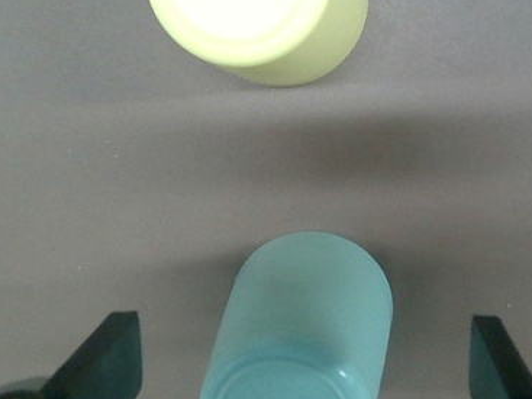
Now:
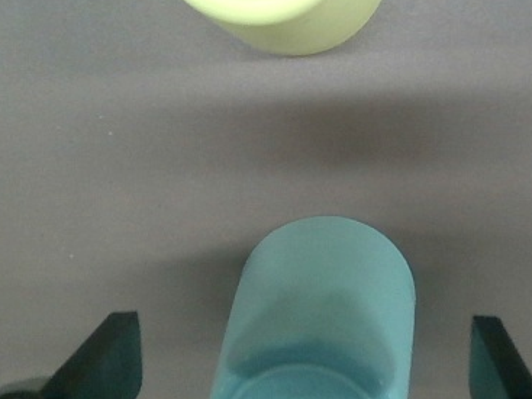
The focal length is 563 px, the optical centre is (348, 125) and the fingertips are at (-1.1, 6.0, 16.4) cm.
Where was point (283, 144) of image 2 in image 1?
[272, 165]
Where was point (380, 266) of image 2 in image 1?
[358, 277]
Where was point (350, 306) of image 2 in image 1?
[327, 312]
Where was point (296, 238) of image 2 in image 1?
[283, 252]
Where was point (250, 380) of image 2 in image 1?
[235, 376]
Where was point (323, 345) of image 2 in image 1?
[301, 345]
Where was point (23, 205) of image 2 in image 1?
[35, 219]
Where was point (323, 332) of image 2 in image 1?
[302, 334]
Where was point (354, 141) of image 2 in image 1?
[337, 163]
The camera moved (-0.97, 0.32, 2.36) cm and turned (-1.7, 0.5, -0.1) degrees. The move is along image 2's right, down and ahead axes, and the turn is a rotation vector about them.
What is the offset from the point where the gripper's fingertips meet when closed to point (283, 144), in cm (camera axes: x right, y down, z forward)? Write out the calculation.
Same point in image 1: (272, 165)
Lens distortion: small
With the camera's turn undone = (272, 165) rotated by (1.7, -0.5, 0.1) degrees = (267, 148)
Disparity in x = 267 - 283 = -16 px
Pixels from centre = 267 - 348 = -81 px
Depth = (focal length * move right - pixels from centre * move ahead) / disparity = (563 * (-0.97) - (-81) * 2.36) / (-16) = (-546.11 - (-191.16)) / (-16) = -354.95 / (-16) = 22.2 cm
Right of the camera = (x - centre x) * depth / focal length = (283 - 348) * 22.2 / 563 = -2.6 cm
Down from the camera = (y - centre y) * depth / focal length = (144 - 125) * 22.2 / 563 = 0.7 cm
Offset = (right, down, depth) - fingertips = (-2.6, 0.7, 22.2) - (-1.1, 6.0, 16.4) = (-1.5, -5.3, 5.8) cm
If I closed now, would that point be between the fingertips? no
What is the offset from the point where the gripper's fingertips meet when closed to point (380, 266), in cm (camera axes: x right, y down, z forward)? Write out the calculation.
Same point in image 1: (358, 277)
Lens distortion: small
With the camera's turn undone = (358, 277) rotated by (1.7, -0.5, 0.1) degrees = (353, 259)
Disparity in x = 353 - 380 = -27 px
Pixels from centre = 353 - 348 = 5 px
Depth = (focal length * move right - pixels from centre * move ahead) / disparity = (563 * (-0.97) - 5 * 2.36) / (-27) = (-546.11 - 11.8) / (-27) = -557.91 / (-27) = 20.7 cm
Right of the camera = (x - centre x) * depth / focal length = (380 - 348) * 20.7 / 563 = 1.2 cm
Down from the camera = (y - centre y) * depth / focal length = (266 - 125) * 20.7 / 563 = 5.2 cm
Offset = (right, down, depth) - fingertips = (1.2, 5.2, 20.7) - (-1.1, 6.0, 16.4) = (2.3, -0.8, 4.3) cm
If I closed now, would that point be between the fingertips? no
